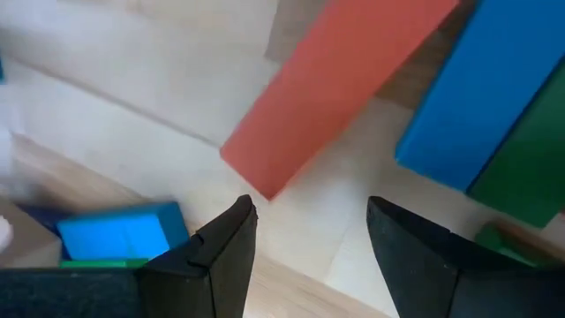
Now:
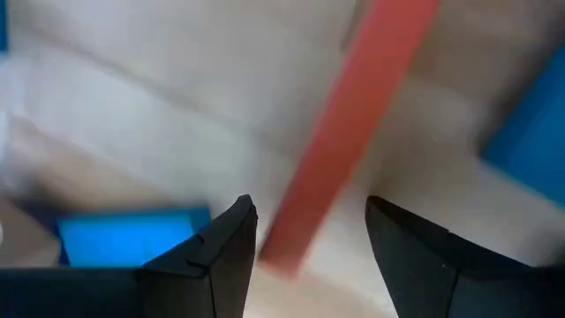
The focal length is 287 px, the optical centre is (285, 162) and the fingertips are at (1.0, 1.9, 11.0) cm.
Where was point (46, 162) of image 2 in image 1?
[44, 172]
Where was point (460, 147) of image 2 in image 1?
[384, 151]
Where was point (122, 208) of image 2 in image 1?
[110, 209]
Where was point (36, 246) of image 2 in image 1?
[41, 244]
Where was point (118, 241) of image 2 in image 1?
[107, 237]
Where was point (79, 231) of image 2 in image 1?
[76, 230]
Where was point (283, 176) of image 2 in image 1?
[236, 178]
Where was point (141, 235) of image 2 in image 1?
[126, 231]
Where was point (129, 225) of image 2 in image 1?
[113, 223]
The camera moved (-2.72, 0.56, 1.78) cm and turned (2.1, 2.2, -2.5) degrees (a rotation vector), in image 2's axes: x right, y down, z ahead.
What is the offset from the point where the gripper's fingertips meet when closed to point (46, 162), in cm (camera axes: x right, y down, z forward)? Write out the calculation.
Match in image 1: (44, 172)
Lens distortion: small
Without the rotation = (44, 172) rotated by (-2.1, -2.2, 2.5) degrees = (24, 172)
Shift in x = 24 - 46 = -22 px
Pixels from centre = 24 - 285 = -261 px
Depth = (focal length * move right - pixels from centre * move ahead) / shift = (287 * (-2.72) - (-261) * 1.78) / (-22) = (-780.64 - (-464.58)) / (-22) = -316.06 / (-22) = 14.4 cm
Right of the camera ~ -12.2 cm
Down from the camera ~ 0.0 cm
From the fingertips = (right, down, depth) - fingertips = (-12.2, 0.0, 14.4) - (1.0, 1.9, 11.0) = (-13.2, -1.9, 3.4) cm
Is that point where the fingertips would close? no
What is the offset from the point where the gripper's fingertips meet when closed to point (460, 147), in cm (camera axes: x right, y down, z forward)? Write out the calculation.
Match in image 1: (384, 151)
Lens distortion: small
Without the rotation = (384, 151) rotated by (-2.1, -2.2, 2.5) degrees = (372, 166)
Shift in x = 372 - 460 = -88 px
Pixels from centre = 372 - 285 = 87 px
Depth = (focal length * move right - pixels from centre * move ahead) / shift = (287 * (-2.72) - 87 * 1.78) / (-88) = (-780.64 - 154.86) / (-88) = -935.5 / (-88) = 10.6 cm
Right of the camera = (x - centre x) * depth / focal length = (460 - 285) * 10.6 / 287 = 6.5 cm
Down from the camera = (y - centre y) * depth / focal length = (147 - 162) * 10.6 / 287 = -0.6 cm
From the fingertips = (right, down, depth) - fingertips = (6.5, -0.6, 10.6) - (1.0, 1.9, 11.0) = (5.5, -2.5, -0.4) cm
Is that point where the fingertips would close? no
